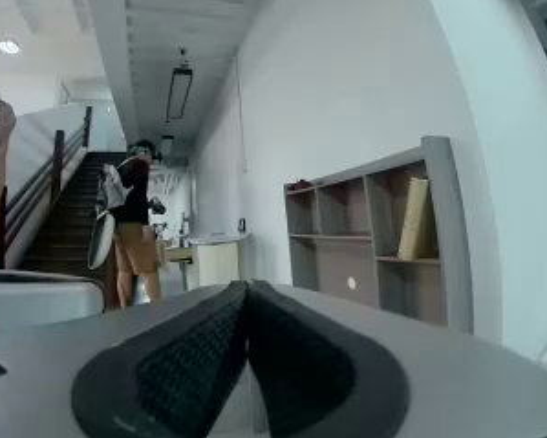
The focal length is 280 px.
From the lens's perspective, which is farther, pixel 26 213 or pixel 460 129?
pixel 26 213

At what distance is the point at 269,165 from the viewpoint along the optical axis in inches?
75.46

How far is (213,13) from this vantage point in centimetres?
184.9

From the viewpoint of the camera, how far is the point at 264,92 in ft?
6.26

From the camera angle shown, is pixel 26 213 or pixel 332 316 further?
pixel 26 213

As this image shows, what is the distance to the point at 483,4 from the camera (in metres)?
0.85

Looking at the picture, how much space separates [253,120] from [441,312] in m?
1.85

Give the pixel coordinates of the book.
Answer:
(412, 219)

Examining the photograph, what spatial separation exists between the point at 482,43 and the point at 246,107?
1872 millimetres

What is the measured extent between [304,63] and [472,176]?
108.8 centimetres

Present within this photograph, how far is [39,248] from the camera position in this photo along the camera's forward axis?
10.159 feet

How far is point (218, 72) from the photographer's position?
2.78 metres

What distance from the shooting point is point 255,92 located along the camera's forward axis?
2.05 metres

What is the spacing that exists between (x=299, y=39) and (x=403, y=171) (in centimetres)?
103.9

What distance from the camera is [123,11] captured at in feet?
4.96

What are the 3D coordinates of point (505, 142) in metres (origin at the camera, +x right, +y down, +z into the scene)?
(0.724, -0.193, 0.707)

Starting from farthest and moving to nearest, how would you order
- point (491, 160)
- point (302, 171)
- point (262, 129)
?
point (262, 129) → point (302, 171) → point (491, 160)

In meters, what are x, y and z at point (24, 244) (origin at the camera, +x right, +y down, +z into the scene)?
(-3.104, 0.511, 2.815)
